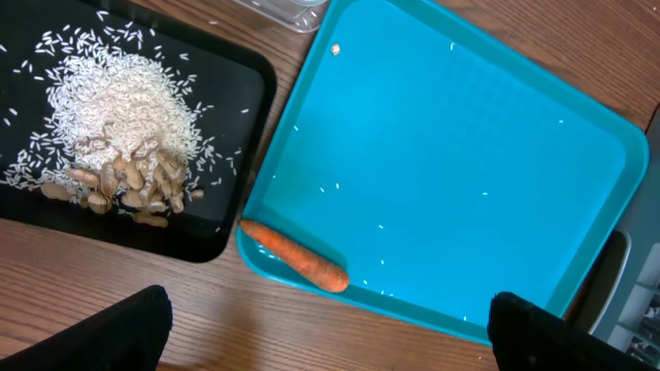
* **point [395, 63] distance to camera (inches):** 12.5
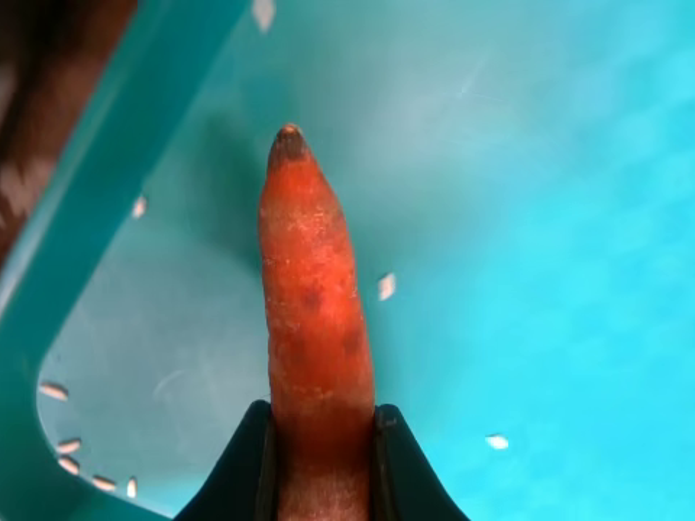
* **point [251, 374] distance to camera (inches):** 4.9
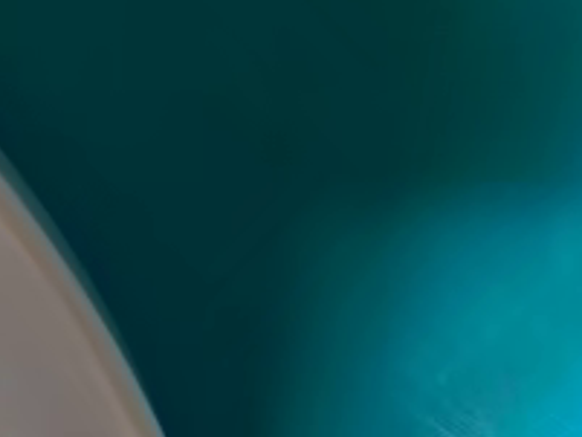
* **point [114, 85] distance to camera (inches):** 2.8
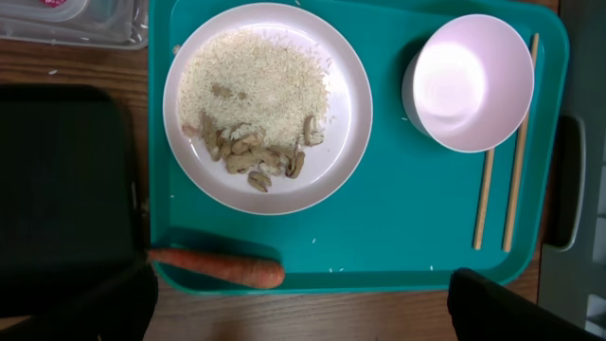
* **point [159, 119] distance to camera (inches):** 10.6
